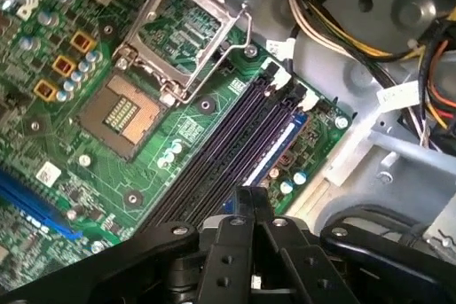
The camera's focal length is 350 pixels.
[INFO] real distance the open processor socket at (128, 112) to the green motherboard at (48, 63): 2 inches
